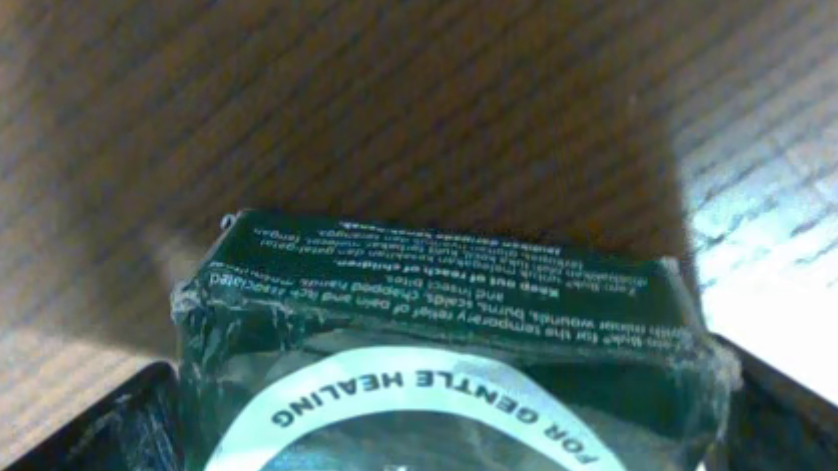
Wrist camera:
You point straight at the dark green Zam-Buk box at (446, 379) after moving 0.3 centimeters right and 2.0 centimeters up.
